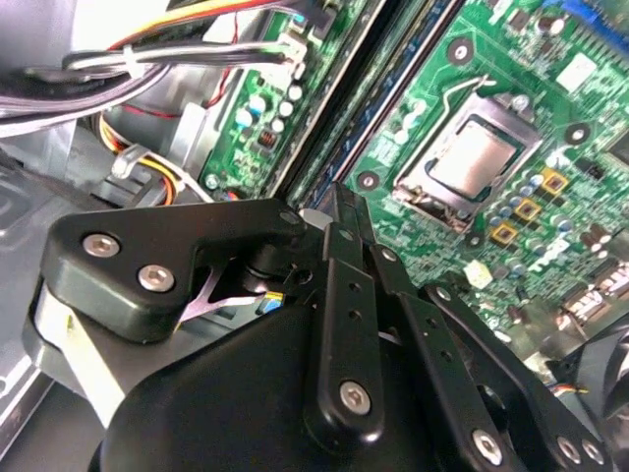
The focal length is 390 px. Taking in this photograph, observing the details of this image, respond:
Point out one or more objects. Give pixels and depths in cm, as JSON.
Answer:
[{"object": "square silver processor socket", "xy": [472, 158], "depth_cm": 19.6}]

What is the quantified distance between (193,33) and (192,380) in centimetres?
11.9

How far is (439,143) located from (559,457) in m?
0.148

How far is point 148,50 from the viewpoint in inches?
5.08

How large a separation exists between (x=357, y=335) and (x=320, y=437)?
22mm

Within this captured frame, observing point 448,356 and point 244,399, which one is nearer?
point 244,399

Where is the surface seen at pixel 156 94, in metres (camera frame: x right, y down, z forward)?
(-0.083, -0.073, 0.206)

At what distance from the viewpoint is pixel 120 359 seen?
0.226 ft

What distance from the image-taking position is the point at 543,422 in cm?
8.5

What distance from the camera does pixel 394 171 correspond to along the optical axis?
20.8 cm

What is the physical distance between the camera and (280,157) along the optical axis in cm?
19.6

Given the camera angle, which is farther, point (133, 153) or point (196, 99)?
point (196, 99)

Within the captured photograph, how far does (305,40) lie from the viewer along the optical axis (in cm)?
16.0

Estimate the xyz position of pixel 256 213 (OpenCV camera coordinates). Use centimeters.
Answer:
(-1.6, -0.5, 11.2)

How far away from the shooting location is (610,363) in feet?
0.636

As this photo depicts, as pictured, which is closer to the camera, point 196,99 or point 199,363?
point 199,363

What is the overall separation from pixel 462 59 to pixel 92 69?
15.1cm

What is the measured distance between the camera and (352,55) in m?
0.159
